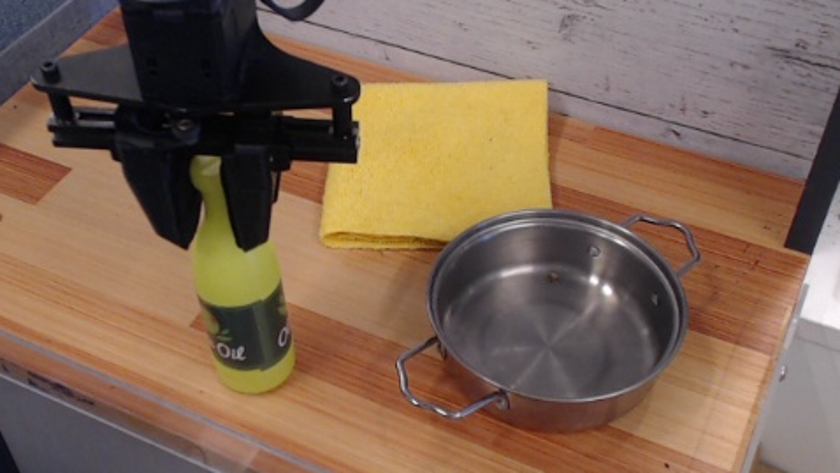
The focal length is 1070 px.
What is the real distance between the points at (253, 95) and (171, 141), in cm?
3.7
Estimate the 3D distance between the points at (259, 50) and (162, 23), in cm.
4.4
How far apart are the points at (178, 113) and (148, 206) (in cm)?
4.6
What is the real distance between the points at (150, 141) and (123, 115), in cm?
1.2
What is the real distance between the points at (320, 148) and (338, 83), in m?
0.024
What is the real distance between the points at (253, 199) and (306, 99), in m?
0.043
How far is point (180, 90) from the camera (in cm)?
31.9
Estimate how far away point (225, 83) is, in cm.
31.6
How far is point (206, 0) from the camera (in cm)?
28.8
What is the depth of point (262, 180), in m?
0.340
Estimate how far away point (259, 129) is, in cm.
33.4
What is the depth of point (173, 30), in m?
0.302
